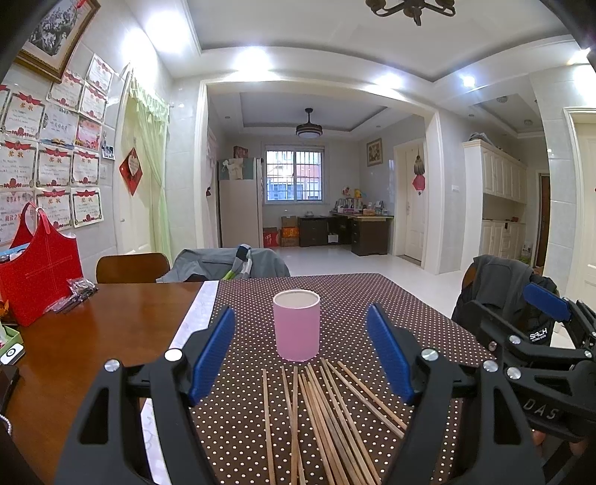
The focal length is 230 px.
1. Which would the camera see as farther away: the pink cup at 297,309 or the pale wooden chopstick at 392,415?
The pink cup is further.
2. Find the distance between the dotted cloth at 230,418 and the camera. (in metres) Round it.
Roughly 0.23 metres from the viewpoint.
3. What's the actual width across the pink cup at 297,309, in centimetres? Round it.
Roughly 7 centimetres.
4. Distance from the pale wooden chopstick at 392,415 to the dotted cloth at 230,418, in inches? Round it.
8 inches or so.
